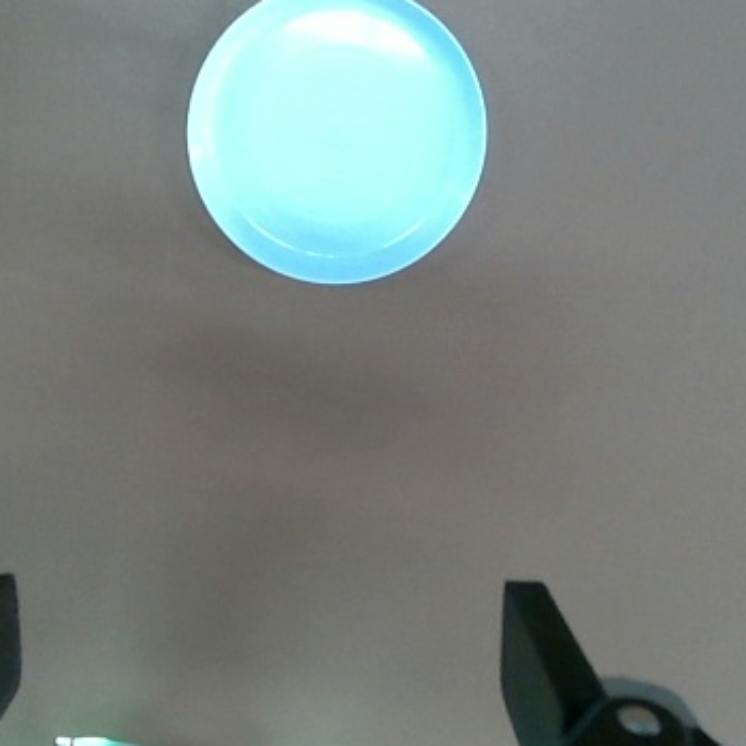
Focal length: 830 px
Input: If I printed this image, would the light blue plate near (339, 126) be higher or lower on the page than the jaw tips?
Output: higher
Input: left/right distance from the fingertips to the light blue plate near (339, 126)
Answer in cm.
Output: 2.5 to the right
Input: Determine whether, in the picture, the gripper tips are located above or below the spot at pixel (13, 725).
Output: above
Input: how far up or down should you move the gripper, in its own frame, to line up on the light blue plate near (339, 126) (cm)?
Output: 12.8 up
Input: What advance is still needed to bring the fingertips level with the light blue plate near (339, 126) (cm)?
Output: 37.8
